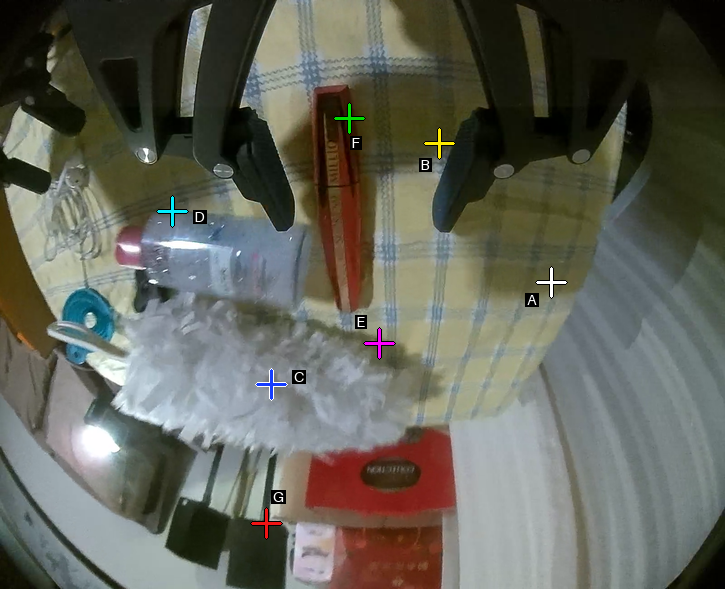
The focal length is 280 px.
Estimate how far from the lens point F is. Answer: 101 millimetres
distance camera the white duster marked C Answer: 143 millimetres
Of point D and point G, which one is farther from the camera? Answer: point G
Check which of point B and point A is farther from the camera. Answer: point A
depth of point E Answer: 193 millimetres
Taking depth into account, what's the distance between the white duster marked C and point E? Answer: 81 millimetres
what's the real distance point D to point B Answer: 151 millimetres
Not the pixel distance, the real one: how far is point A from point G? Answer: 784 millimetres
